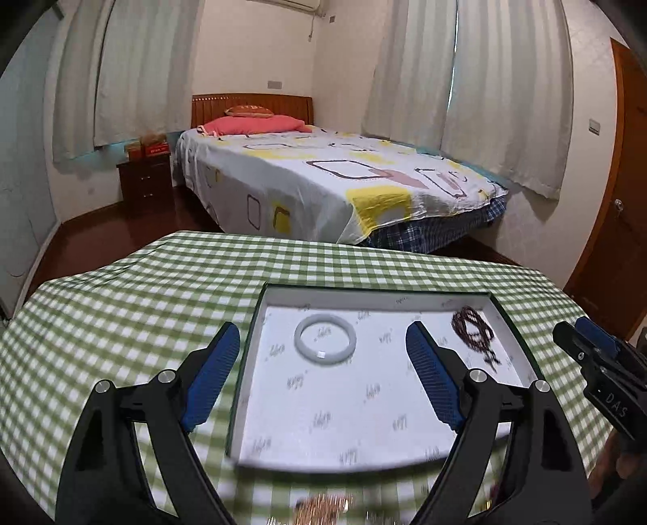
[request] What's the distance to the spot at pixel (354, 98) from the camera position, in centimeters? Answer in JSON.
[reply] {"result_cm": 206.9}
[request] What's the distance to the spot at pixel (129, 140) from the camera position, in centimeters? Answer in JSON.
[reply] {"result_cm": 142.7}
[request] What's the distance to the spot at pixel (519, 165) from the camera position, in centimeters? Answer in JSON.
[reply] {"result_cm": 114.4}
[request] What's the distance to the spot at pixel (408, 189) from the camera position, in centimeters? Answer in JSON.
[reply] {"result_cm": 62.0}
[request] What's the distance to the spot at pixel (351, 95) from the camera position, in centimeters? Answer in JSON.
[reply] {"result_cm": 207.8}
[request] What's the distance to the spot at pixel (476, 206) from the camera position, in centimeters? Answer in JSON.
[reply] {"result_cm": 99.6}
